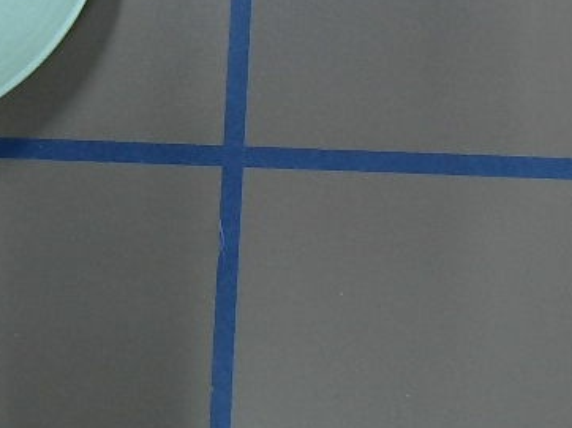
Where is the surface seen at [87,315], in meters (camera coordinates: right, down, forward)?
(-0.097, 0.049, 0.354)

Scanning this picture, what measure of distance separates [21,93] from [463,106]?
0.218m

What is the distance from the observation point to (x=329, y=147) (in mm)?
359

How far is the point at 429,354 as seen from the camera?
0.358 meters

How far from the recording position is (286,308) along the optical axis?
357mm

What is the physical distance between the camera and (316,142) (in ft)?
1.178

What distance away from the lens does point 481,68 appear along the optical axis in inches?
14.25

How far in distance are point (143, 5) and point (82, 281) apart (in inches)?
5.49

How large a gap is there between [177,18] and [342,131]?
0.099 meters

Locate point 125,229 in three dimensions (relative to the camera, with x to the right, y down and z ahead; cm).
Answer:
(-7.9, 0.8, 35.5)

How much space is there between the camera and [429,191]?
36.0 cm

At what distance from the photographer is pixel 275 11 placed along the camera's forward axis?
0.360m

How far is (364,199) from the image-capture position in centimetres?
35.9

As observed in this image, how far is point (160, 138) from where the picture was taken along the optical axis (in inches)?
14.05

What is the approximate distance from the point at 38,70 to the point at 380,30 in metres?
0.170

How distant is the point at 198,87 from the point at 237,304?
0.108 metres

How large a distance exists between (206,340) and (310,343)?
51mm

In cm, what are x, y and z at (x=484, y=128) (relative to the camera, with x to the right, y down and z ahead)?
(9.8, -4.2, 36.1)
